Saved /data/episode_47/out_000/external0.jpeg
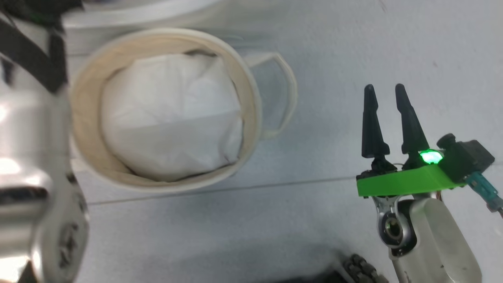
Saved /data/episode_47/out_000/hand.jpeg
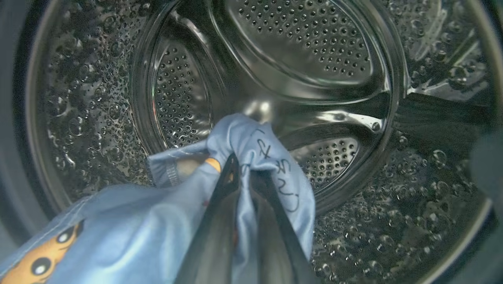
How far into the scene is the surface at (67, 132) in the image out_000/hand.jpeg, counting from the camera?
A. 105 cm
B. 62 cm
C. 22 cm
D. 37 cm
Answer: C.
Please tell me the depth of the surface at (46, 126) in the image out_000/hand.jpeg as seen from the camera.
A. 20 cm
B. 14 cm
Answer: A.
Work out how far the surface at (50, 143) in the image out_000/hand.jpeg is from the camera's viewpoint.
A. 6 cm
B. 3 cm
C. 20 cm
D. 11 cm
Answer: C.
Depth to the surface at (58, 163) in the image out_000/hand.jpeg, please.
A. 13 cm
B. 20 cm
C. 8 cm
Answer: B.
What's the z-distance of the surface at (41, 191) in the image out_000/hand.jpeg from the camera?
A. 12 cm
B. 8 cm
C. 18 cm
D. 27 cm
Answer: C.
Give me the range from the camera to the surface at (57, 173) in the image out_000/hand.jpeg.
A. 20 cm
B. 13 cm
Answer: A.
